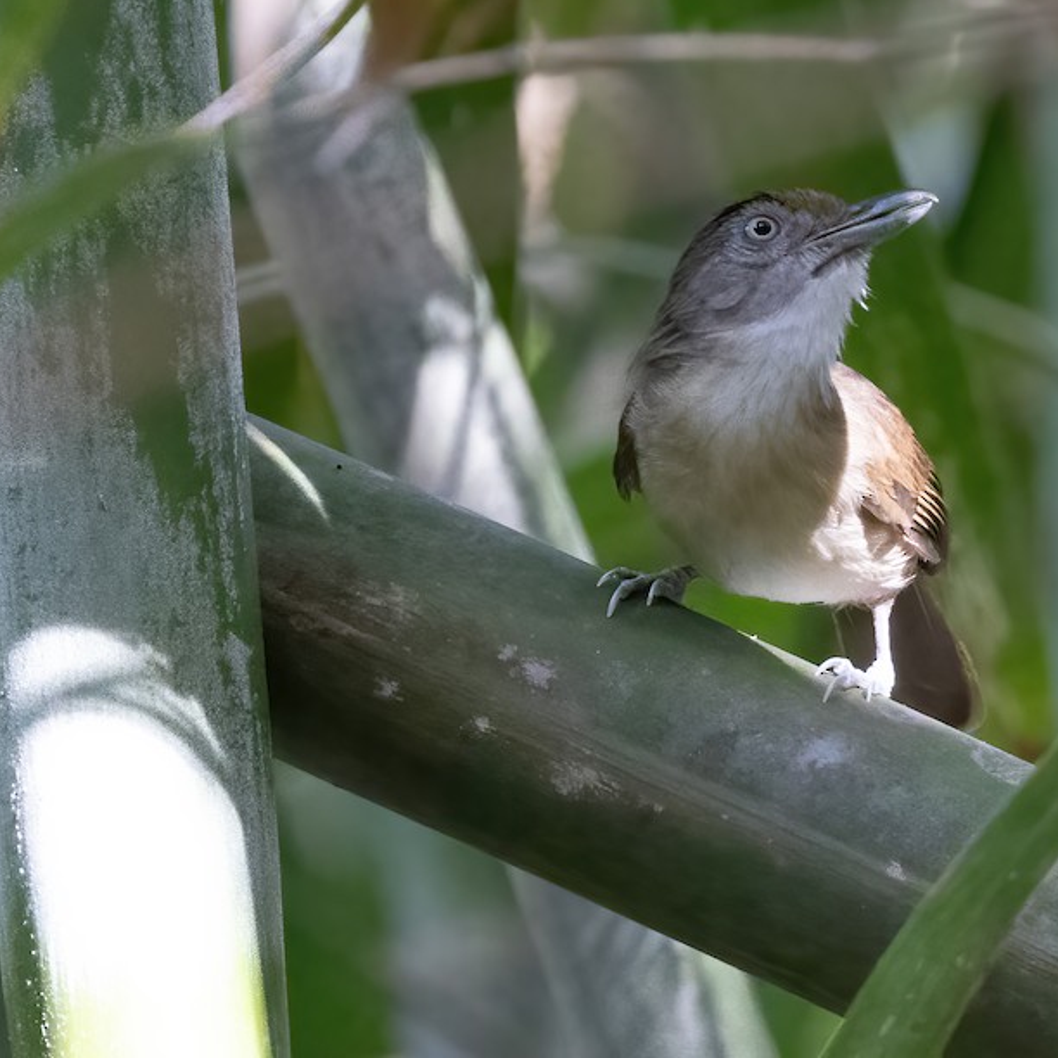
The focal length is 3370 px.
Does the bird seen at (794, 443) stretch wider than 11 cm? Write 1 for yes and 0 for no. 0
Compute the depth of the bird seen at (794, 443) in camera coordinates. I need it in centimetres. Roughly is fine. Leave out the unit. 63
